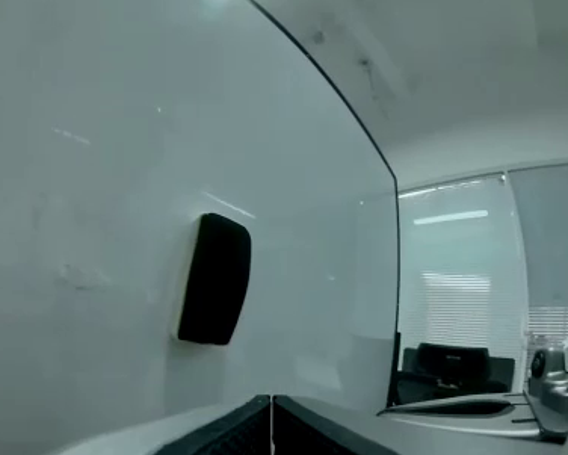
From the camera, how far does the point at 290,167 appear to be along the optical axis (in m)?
0.331

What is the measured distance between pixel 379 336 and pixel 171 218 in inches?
21.49

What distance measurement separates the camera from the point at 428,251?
1.570m

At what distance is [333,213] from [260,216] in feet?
0.578

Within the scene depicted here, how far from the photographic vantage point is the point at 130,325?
13.7 centimetres

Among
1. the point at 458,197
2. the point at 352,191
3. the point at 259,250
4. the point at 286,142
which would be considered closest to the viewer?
the point at 259,250

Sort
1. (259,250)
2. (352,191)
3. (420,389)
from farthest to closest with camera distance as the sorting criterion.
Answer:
(420,389)
(352,191)
(259,250)

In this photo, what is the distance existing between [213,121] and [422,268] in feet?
5.772

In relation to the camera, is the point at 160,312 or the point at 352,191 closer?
the point at 160,312

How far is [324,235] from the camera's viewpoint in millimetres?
364

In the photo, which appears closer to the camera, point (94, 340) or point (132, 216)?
point (94, 340)

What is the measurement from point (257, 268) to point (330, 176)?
0.249 metres

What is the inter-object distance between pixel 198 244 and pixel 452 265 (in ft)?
5.843

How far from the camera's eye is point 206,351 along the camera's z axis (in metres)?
0.176

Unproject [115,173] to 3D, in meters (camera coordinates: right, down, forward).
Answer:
(-0.129, -0.049, 0.156)

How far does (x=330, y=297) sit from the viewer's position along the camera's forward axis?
34.8 centimetres

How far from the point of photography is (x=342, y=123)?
52.1cm

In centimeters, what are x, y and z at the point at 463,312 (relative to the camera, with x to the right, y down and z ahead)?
(122.0, 50.0, 125.1)

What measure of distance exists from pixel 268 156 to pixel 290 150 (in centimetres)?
5.5

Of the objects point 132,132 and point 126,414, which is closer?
point 126,414

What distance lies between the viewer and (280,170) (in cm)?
31.1

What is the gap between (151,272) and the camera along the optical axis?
160mm

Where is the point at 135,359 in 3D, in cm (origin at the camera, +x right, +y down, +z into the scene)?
(-11.3, 9.4, 13.1)
